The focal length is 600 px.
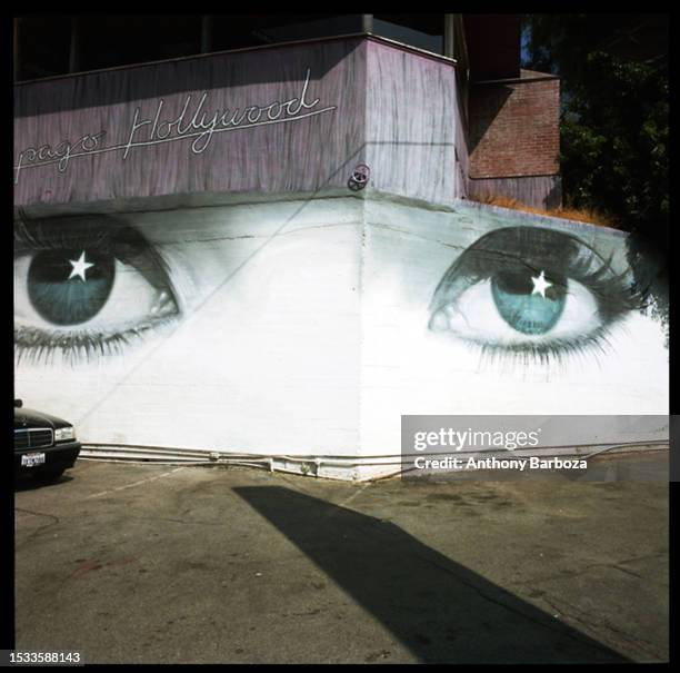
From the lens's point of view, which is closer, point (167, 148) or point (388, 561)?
point (388, 561)

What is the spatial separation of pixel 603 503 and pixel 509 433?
2488 mm

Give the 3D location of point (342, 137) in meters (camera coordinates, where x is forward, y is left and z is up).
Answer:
(8.87, -0.04, 2.96)

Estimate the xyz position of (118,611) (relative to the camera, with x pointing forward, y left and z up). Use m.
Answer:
(4.12, 1.53, -1.90)

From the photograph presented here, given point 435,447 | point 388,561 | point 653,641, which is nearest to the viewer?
point 653,641

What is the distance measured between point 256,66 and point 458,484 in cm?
702

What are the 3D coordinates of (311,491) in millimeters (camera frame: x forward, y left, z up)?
(7762, 369, -2009)

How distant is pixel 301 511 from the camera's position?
6785 millimetres

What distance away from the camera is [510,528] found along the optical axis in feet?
19.9

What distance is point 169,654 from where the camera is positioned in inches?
139

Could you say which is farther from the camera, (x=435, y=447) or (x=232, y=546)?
(x=435, y=447)

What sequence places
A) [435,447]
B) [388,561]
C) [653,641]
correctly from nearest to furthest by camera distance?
1. [653,641]
2. [388,561]
3. [435,447]

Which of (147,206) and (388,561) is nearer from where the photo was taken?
(388,561)

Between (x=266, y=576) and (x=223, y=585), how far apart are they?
35 centimetres

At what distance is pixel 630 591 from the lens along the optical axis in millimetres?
4438

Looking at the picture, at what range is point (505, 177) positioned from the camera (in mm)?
13336

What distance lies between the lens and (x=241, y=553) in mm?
5309

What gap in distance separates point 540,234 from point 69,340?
8117 millimetres

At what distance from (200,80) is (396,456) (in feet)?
21.9

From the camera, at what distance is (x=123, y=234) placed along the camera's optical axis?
32.5ft

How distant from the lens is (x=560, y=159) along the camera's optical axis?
43.6 feet

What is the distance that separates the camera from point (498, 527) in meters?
6.10

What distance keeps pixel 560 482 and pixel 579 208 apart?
662cm
